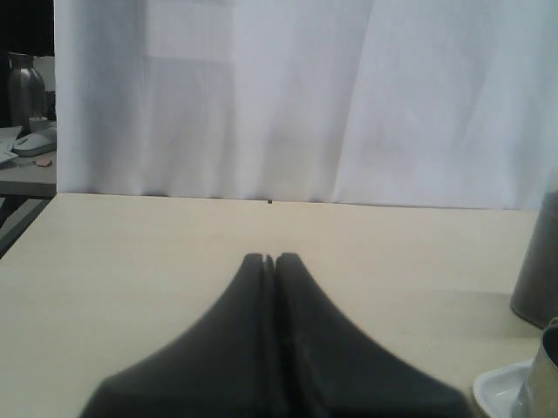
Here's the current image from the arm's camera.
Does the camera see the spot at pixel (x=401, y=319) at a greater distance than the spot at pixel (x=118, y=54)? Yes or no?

no

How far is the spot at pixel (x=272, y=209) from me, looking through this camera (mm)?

695mm

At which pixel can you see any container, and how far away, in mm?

(x=535, y=270), 459mm

